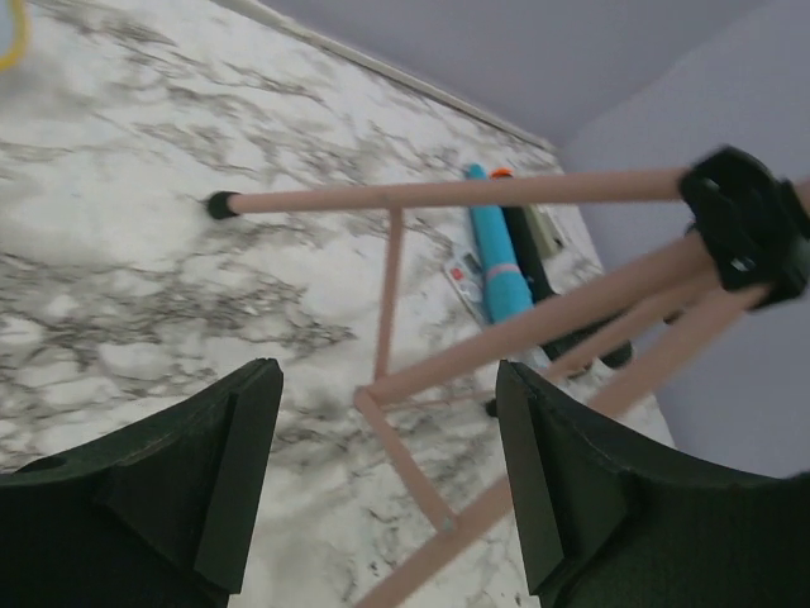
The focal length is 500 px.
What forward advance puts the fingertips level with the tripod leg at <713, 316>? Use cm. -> 3.1 cm.
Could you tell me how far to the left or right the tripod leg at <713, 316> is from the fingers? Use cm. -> Right by 11.6 cm.
